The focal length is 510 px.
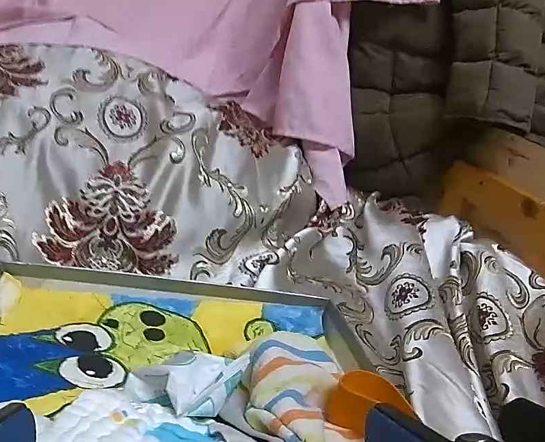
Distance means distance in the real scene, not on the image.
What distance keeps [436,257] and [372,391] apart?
29.1cm

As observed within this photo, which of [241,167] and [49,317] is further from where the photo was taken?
[241,167]

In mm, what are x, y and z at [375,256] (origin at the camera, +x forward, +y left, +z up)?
(684, -139, -46)

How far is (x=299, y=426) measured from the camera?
1.044 feet

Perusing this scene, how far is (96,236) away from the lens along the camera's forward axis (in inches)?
21.86

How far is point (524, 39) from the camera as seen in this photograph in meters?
0.67

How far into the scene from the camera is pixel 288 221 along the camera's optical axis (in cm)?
70.4

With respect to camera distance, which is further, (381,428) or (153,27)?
(153,27)

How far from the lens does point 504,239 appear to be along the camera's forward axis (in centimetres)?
69.0

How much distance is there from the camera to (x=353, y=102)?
82.8 cm

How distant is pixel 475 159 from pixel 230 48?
1.697 ft

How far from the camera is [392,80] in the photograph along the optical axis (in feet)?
2.74

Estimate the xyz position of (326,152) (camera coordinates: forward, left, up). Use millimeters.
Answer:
(798, -86, 109)

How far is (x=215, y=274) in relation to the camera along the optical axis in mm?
612

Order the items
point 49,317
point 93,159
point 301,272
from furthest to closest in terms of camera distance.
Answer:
point 301,272 > point 93,159 > point 49,317

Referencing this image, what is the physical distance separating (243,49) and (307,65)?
0.24 m

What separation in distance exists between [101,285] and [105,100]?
270 millimetres

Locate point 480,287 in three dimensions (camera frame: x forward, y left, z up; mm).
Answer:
(555, -242, -70)

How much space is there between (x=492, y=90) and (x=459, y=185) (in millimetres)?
172

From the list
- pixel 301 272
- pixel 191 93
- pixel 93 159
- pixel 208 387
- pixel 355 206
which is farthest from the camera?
pixel 355 206

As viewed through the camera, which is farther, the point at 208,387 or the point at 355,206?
the point at 355,206

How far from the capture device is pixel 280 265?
61.2 cm

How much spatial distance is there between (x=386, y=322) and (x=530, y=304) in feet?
0.57
